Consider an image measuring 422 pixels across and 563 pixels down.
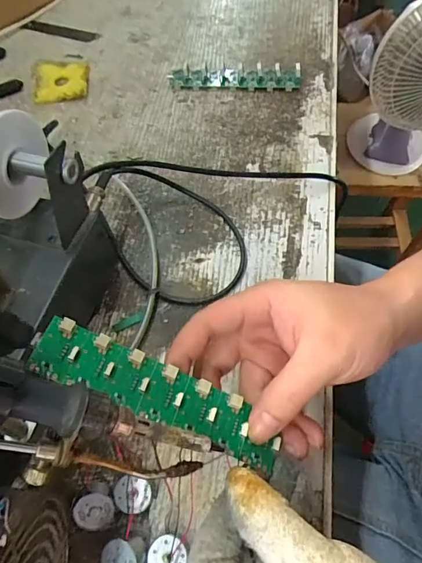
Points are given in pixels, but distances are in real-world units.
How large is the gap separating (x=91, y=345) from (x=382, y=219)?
1.02 metres

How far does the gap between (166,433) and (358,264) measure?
0.43 meters

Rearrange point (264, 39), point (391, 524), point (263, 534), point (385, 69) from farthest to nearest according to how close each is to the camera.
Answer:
1. point (385, 69)
2. point (264, 39)
3. point (391, 524)
4. point (263, 534)

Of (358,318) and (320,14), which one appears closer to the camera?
(358,318)

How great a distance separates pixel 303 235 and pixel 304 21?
30.0cm

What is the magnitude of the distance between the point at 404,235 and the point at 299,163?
0.74 metres

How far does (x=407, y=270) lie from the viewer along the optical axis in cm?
29.0

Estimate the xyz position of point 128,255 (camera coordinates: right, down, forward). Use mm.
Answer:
(-70, -22, 363)

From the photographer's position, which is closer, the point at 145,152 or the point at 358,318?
the point at 358,318

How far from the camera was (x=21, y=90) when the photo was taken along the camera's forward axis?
0.46 meters

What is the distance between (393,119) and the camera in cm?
66.3

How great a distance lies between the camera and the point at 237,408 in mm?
235

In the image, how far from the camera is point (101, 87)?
0.46 metres

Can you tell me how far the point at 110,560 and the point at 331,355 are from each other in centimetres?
17.6

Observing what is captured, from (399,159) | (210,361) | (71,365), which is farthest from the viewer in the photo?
(399,159)

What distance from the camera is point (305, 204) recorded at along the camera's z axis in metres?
0.39

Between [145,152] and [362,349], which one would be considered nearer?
[362,349]

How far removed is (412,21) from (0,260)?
1.979 ft

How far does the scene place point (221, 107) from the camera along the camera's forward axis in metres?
0.44

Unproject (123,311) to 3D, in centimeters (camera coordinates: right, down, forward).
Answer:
(-7.0, 2.4, 34.0)

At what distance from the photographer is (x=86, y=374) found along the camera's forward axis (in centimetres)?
22.0

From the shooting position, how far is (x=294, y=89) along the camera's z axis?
449 millimetres

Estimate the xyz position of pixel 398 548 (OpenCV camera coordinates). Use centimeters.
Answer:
(15.5, 22.1, 35.4)
